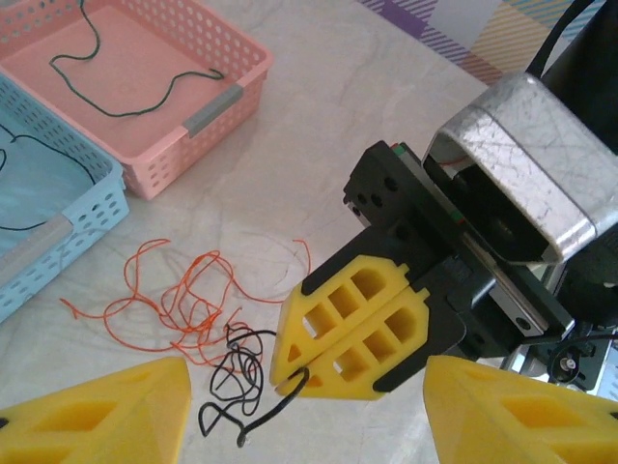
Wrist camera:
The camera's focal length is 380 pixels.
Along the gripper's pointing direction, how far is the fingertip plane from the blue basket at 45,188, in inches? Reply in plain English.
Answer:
Approximately 12.0 inches.
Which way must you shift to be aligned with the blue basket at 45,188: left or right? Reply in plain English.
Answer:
Left, I think.
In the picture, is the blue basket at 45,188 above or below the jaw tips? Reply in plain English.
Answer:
The blue basket at 45,188 appears above the jaw tips in the picture.
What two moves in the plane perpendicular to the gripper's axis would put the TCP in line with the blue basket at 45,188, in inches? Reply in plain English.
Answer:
Move 10.6 inches left and 2.2 inches down.
